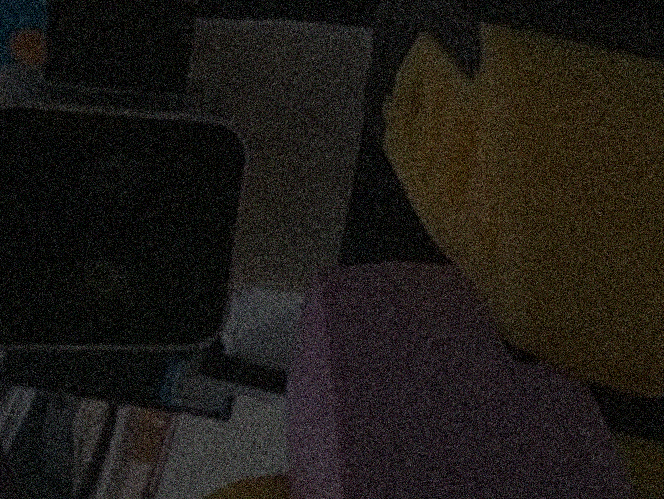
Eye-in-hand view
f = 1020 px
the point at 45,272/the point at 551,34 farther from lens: point at 45,272
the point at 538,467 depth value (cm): 7.8
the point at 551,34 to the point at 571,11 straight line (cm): 0.9
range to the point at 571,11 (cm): 10.8
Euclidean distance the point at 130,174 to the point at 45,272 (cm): 2.1
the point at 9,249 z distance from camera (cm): 16.5
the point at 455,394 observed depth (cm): 8.3
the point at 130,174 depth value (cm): 16.4
